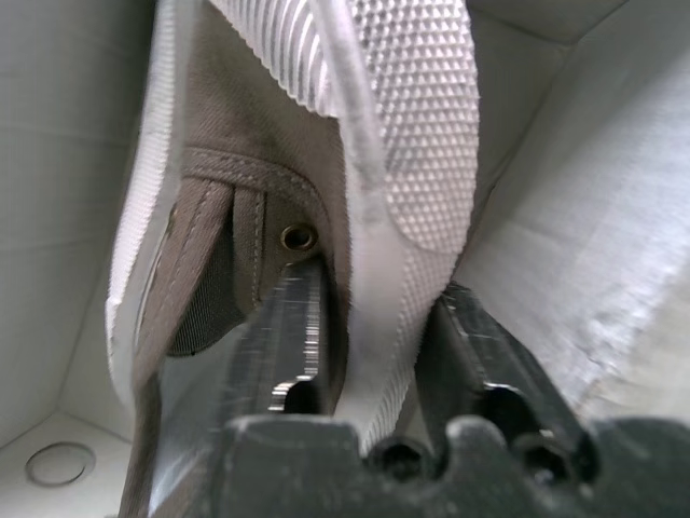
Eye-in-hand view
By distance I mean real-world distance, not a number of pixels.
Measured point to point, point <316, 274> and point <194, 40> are 0.054 meters apart.
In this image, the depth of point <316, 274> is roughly 0.084 meters.
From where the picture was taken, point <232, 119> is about 0.093 meters away.
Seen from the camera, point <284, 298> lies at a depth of 0.075 meters.
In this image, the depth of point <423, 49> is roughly 0.060 meters.
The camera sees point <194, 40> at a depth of 0.088 meters.
